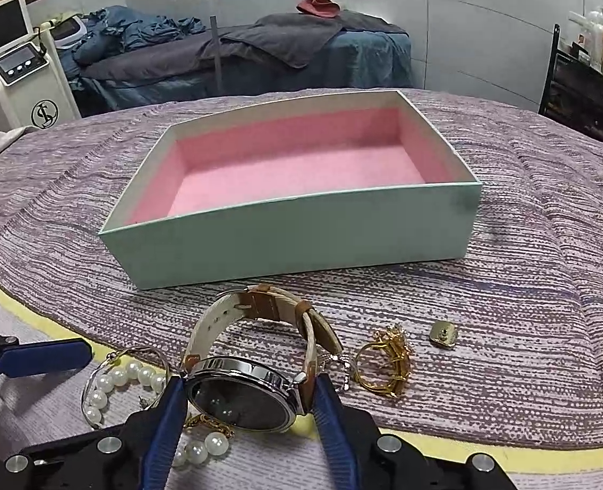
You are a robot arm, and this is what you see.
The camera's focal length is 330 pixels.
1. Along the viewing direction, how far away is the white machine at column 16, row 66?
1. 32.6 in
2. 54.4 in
1
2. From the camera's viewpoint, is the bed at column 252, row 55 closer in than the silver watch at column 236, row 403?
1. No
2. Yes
1
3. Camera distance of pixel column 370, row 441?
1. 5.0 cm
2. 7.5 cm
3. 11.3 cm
2
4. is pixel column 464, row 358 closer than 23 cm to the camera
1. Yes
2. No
1
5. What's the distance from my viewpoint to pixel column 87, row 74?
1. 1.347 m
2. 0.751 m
1
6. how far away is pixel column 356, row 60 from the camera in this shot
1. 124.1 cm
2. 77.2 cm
2
